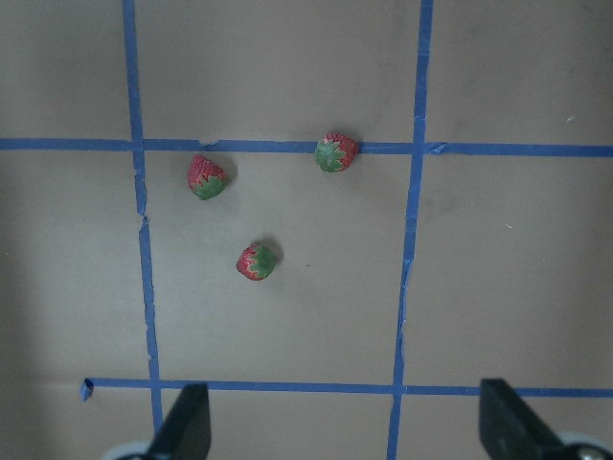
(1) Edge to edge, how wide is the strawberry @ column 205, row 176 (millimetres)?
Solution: 32
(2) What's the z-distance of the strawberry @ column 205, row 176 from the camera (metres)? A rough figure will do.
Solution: 0.36
